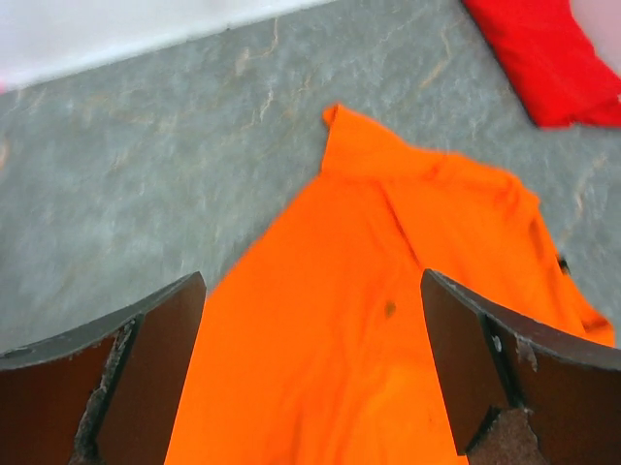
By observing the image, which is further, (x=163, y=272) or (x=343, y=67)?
(x=343, y=67)

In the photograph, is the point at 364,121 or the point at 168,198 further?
the point at 364,121

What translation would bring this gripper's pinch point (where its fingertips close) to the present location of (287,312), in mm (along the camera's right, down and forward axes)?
(-26, 60, 231)

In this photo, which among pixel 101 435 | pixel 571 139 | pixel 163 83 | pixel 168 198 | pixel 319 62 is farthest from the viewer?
pixel 571 139

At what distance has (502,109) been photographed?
0.518m

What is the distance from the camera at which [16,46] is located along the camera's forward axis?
37.5 cm

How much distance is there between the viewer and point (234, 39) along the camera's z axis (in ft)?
1.532

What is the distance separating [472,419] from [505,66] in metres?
0.563

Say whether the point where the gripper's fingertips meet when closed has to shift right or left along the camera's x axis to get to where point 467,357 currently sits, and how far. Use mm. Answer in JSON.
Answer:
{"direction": "right", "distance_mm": 44}

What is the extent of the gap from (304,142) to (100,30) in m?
0.248

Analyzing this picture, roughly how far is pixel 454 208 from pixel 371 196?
10.5 cm

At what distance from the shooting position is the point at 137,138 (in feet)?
1.330

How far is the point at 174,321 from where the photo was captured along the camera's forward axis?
117 millimetres

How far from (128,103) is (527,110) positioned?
514mm

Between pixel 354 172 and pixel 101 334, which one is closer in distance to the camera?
pixel 101 334

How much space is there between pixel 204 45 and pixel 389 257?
33.6 cm

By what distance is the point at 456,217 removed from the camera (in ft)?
1.479

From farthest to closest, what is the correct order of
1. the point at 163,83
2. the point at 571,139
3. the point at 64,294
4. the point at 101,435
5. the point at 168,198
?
the point at 571,139, the point at 163,83, the point at 168,198, the point at 64,294, the point at 101,435

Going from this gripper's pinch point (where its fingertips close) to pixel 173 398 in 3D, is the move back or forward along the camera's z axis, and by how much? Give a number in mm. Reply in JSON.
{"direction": "back", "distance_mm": 33}

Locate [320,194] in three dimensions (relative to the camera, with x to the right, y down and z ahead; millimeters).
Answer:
(5, -44, 425)

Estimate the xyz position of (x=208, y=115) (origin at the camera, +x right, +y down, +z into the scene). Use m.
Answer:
(-0.122, -0.134, 0.430)

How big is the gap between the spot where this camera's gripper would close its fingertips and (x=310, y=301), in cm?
24.4

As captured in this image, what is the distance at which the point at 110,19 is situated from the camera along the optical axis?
0.398m

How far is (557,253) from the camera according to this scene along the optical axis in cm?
46.3

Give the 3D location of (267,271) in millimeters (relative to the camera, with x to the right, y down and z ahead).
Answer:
(-49, 38, 388)

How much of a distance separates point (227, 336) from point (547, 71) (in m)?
0.538

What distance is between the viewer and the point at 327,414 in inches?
14.08
